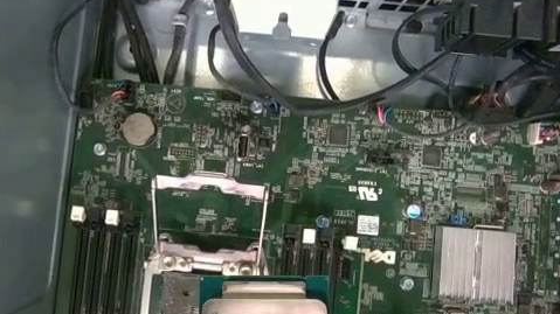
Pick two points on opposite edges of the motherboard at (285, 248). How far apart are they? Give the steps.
Physical span ≈ 30.0 cm
Endpoints: (64, 228), (557, 274)
Span in pixels = √((557 − 64)² + (274 − 228)²) = 495 px
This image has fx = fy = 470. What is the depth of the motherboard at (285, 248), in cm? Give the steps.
Depth = focal length × physical span / span in pixels = 470 × 30.0 / 495 = 28.5 cm
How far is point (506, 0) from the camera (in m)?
0.214
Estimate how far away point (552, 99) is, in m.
0.279
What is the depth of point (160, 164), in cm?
28.7
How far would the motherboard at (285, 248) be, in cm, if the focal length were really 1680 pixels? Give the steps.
Depth = focal length × physical span / span in pixels = 1680 × 30.0 / 495 = 101.8 cm
